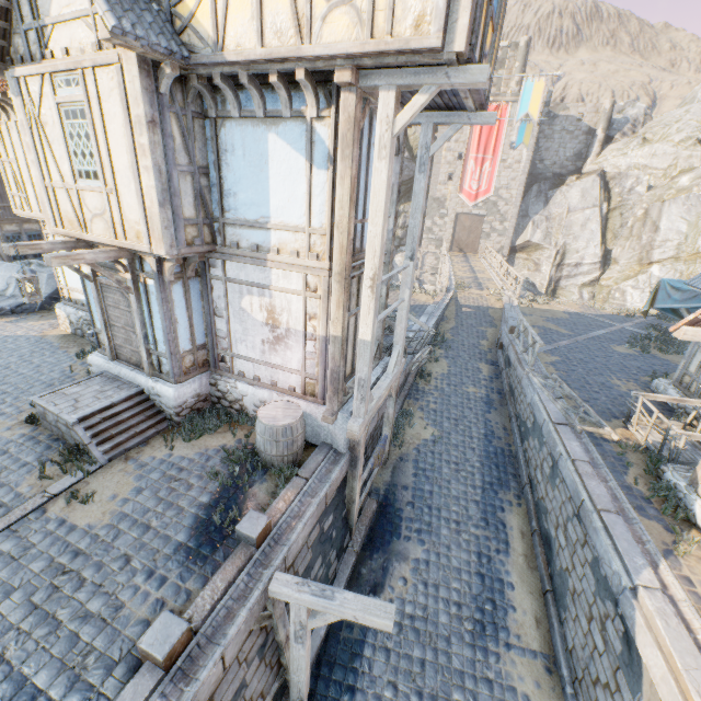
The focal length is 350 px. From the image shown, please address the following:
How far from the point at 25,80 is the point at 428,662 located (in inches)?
541

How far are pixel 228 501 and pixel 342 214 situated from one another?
5.50 metres

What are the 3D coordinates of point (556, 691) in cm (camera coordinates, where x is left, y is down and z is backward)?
(-396, 655, -673)

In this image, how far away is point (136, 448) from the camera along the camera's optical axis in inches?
296

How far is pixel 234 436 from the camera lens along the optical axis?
8023mm

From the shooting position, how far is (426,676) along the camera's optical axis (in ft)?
22.4

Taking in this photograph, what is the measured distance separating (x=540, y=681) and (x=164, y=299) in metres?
10.7

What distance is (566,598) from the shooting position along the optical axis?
730 centimetres

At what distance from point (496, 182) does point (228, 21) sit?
118ft

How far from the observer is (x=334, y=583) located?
7.97 m

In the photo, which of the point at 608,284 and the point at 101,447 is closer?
the point at 101,447

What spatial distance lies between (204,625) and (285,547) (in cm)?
143

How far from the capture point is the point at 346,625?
7.51 m

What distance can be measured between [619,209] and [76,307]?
4164 cm

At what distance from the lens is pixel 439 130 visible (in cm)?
3416

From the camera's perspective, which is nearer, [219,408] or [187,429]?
[187,429]

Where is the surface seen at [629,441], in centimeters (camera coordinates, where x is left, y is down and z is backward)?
(-708, 232, -890)

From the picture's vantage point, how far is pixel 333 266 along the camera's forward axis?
20.6 ft

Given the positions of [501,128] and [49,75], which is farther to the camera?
[501,128]

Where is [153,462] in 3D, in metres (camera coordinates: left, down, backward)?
(4.03, 2.30, -7.18)

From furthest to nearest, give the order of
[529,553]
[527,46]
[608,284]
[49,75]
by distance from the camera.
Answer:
1. [527,46]
2. [608,284]
3. [529,553]
4. [49,75]

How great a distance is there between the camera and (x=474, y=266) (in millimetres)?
30422

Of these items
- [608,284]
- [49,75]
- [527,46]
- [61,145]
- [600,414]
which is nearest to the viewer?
[49,75]
